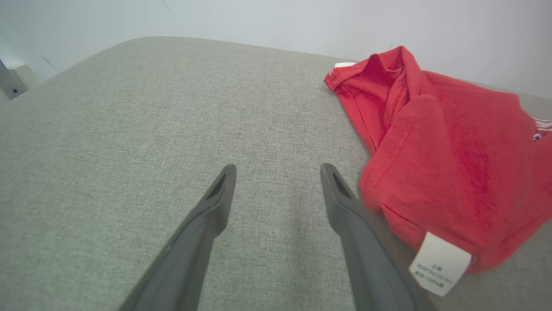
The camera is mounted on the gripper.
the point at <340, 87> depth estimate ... 25.2 centimetres.
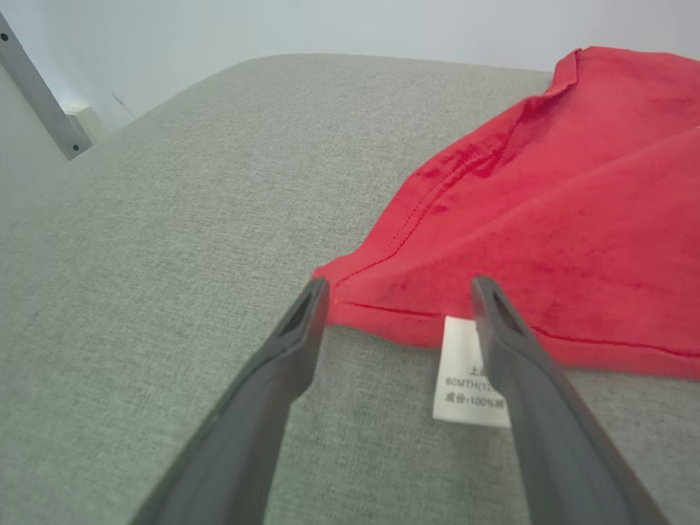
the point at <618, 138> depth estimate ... 19.3 centimetres.
